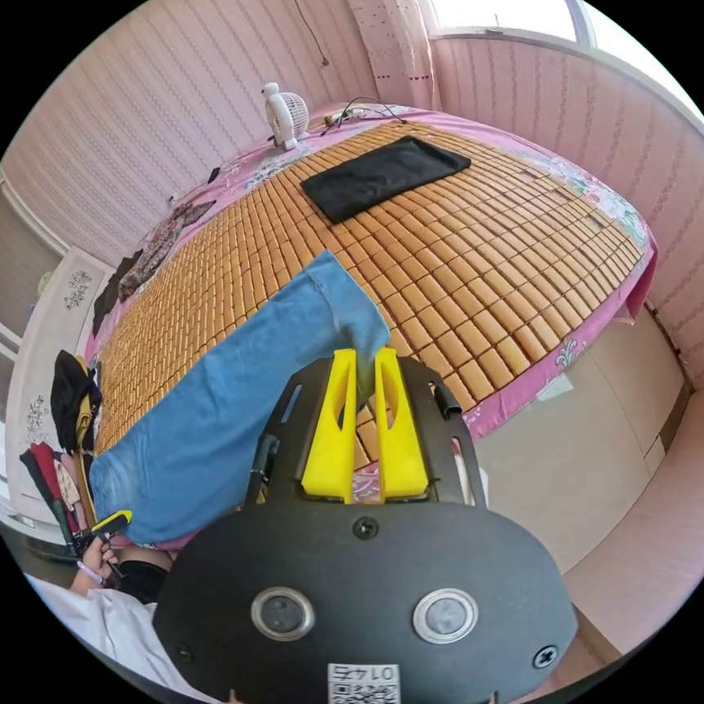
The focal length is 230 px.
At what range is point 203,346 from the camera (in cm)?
36.2

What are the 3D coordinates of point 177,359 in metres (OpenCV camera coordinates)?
(-0.360, 0.016, 0.394)

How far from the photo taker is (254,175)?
2.198 feet

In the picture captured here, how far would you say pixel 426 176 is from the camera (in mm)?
332

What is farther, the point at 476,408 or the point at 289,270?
the point at 289,270

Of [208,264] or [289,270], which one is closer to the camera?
[289,270]

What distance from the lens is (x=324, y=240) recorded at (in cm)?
35.0

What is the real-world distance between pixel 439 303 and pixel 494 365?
0.09 meters

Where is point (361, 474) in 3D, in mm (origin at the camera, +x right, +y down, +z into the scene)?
(9, 126, 217)

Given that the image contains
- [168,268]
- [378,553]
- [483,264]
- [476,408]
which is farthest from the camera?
[168,268]

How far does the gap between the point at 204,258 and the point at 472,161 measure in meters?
0.68

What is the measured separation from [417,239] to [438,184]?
163 mm

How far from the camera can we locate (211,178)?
0.95m

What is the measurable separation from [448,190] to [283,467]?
43.7cm

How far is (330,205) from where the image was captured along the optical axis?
0.37m

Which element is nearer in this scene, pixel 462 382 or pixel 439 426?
pixel 439 426

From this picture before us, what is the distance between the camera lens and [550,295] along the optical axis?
19.6 centimetres

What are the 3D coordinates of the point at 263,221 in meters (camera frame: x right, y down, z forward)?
(-0.211, -0.301, 0.463)

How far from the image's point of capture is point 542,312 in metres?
0.19

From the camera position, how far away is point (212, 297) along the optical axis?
41.5cm

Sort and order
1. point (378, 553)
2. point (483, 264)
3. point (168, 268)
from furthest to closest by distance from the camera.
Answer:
point (168, 268), point (483, 264), point (378, 553)

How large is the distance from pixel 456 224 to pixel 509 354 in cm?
20.1

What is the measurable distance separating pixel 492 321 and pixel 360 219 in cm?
26.5
